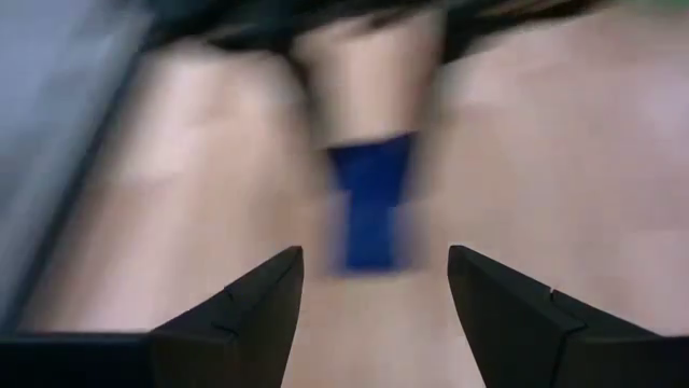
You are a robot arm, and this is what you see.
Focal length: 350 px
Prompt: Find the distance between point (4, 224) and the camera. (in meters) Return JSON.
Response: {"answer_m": 0.226}

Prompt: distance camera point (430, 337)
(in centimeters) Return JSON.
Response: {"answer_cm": 20.1}

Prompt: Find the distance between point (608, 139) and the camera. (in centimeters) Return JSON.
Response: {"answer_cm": 26.9}

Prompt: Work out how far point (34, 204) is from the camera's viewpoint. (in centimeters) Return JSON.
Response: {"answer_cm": 23.1}

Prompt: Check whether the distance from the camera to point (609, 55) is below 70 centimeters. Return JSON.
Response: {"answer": true}

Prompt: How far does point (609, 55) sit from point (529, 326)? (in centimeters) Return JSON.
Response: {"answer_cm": 35.9}

